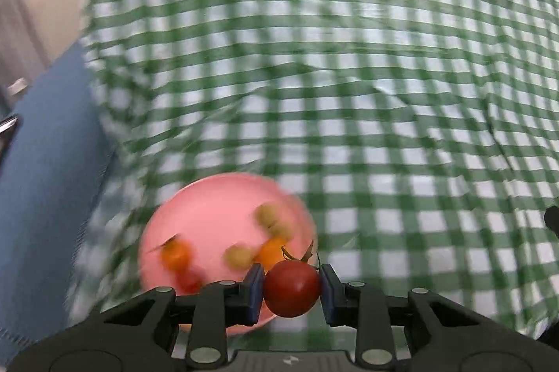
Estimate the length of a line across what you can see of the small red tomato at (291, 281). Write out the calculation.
Physical size ≈ 2.8 cm
Opposite edges: (291, 260), (291, 317)
Size in the image = 317 - 260 = 57 px
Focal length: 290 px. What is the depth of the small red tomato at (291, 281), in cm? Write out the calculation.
Distance from the camera = focal length × physical size / size in the image = 290 × 2.8 / 57 = 14.2 cm
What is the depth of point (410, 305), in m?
0.090
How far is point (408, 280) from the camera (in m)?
0.301
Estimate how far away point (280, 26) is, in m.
0.484
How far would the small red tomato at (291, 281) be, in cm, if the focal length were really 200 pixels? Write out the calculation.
Distance from the camera = focal length × physical size / size in the image = 200 × 2.8 / 57 = 9.8 cm
